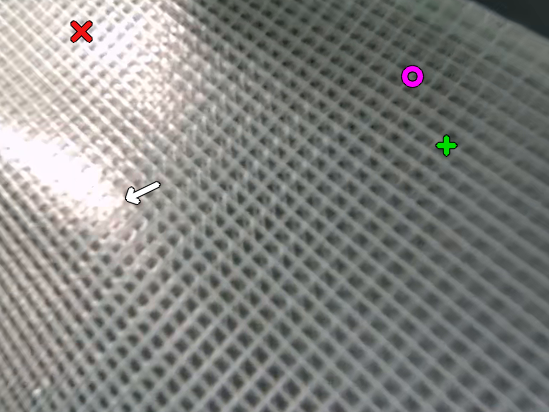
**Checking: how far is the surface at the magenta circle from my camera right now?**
94 mm

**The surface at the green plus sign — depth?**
90 mm

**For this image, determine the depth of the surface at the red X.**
101 mm

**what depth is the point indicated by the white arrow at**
90 mm

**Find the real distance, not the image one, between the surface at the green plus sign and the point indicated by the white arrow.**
56 mm

